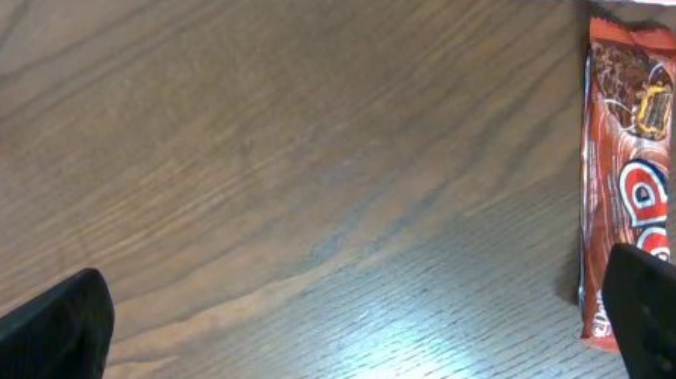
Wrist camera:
the red wrapper at pixel (629, 74) along-axis offset from the fingertips (centimeters): 18
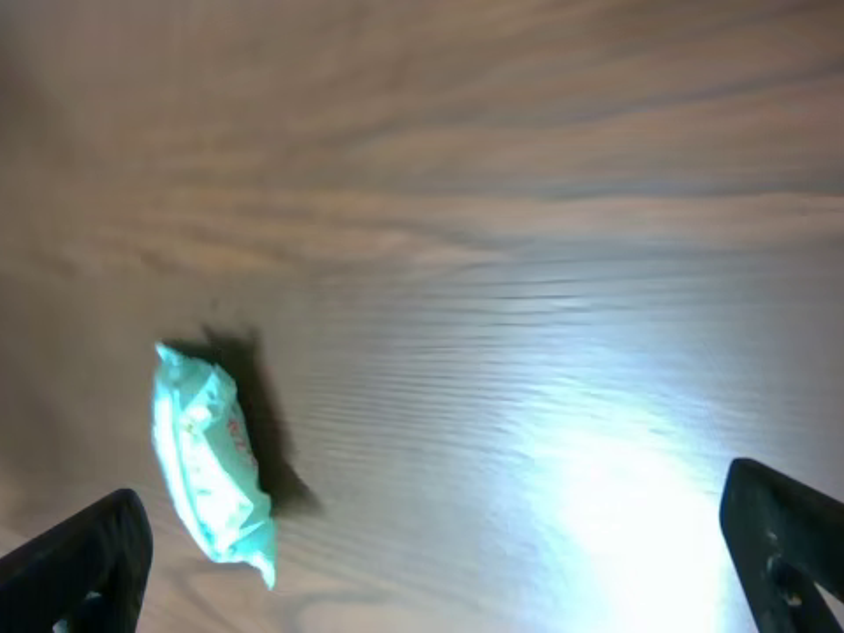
the mint-green packet at pixel (201, 440) along-axis offset from the fingertips (centimeters): 15
